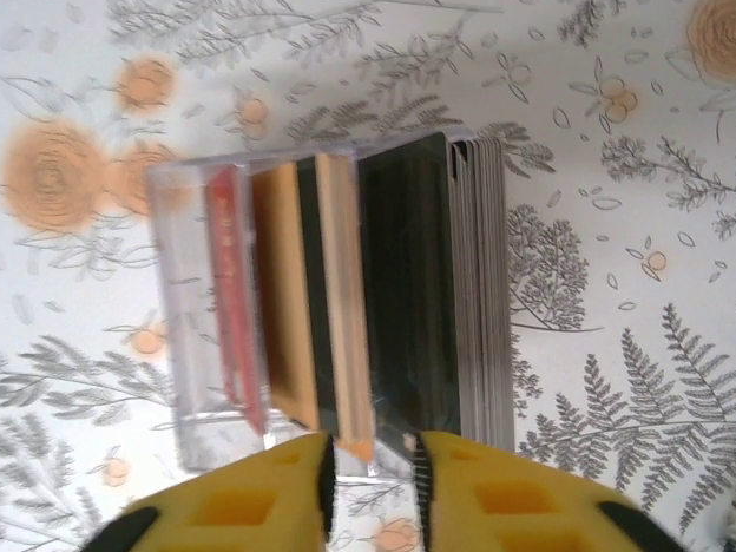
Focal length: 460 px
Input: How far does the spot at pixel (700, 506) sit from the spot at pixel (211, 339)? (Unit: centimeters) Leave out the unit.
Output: 22.3
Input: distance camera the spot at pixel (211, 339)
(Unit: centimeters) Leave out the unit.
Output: 19.6
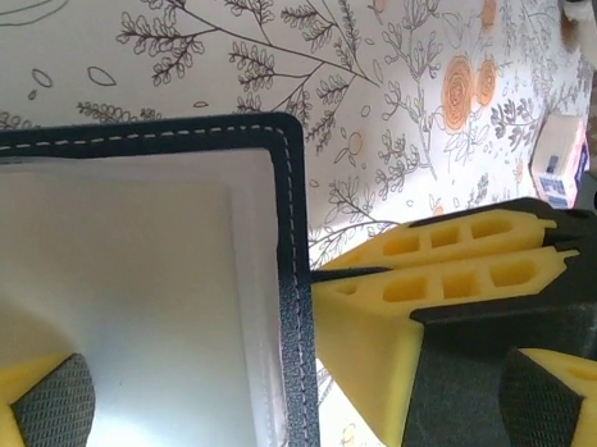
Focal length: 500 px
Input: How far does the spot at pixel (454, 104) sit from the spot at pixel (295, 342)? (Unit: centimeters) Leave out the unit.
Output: 19.4
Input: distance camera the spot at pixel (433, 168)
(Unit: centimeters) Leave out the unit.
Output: 25.2
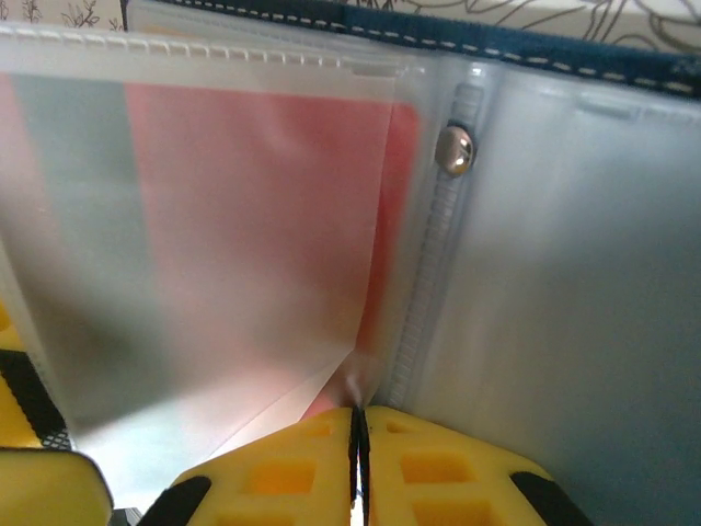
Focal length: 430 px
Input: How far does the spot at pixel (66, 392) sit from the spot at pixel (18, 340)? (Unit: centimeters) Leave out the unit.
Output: 1.2
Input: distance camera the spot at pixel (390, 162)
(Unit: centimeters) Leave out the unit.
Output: 6.8
